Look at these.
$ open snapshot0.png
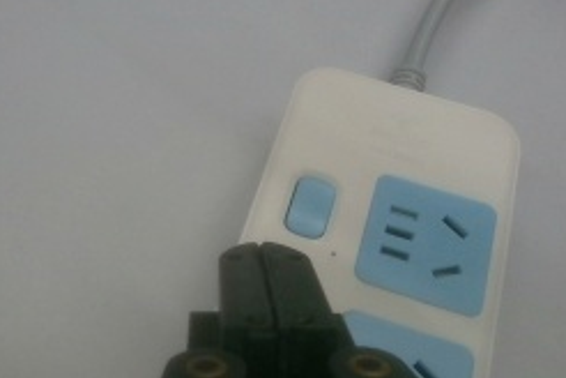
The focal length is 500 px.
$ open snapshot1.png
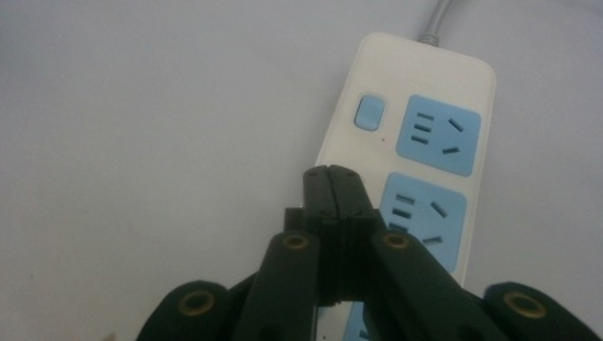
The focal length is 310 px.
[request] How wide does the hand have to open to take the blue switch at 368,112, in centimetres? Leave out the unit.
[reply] 1
